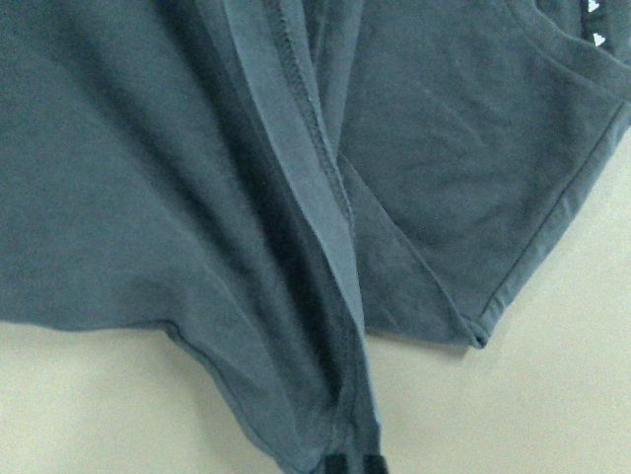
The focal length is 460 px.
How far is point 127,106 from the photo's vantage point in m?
0.175

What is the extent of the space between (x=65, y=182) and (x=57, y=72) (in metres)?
0.043

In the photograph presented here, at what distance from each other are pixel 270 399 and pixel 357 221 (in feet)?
0.260

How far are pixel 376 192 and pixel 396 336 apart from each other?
63 millimetres

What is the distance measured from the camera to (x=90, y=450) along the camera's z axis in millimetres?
173

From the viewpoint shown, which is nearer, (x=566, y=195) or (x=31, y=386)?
(x=31, y=386)

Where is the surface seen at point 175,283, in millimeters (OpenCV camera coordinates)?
(-55, 19, 177)

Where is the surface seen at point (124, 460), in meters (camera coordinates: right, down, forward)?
(-0.074, 0.086, 0.174)

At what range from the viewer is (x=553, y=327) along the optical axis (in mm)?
209

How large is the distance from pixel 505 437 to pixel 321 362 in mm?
96

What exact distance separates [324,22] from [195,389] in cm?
16.2

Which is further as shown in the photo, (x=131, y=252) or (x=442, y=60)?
(x=442, y=60)

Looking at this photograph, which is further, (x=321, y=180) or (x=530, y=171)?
(x=530, y=171)

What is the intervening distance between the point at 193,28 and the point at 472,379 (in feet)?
0.606

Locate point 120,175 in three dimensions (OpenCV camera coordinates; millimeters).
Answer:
(-77, -23, 178)

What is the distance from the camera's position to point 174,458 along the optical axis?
0.177 meters

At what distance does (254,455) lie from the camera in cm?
18.2

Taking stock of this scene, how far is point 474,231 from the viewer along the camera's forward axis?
20.3 cm

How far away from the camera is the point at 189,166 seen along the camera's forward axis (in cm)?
17.5

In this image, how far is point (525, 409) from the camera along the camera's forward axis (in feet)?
0.667

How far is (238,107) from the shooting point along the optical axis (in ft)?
0.573
